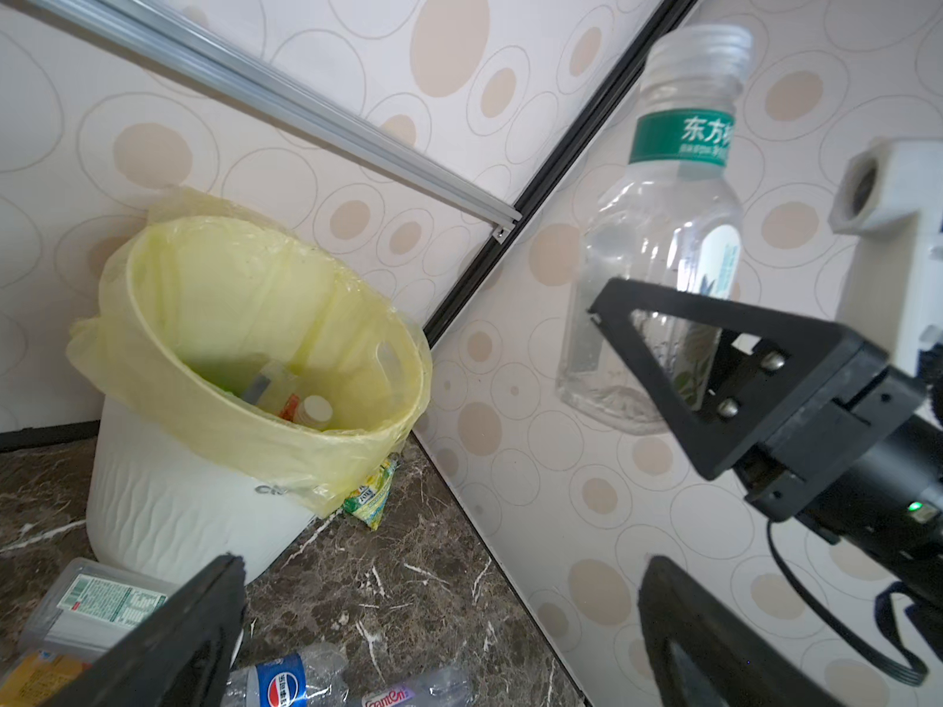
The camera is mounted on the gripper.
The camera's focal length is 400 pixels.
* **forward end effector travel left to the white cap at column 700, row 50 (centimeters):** 13
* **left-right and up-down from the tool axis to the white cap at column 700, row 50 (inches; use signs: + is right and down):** [4, -5]
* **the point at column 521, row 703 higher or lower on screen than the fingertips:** lower
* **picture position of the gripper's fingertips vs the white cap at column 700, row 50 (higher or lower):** lower
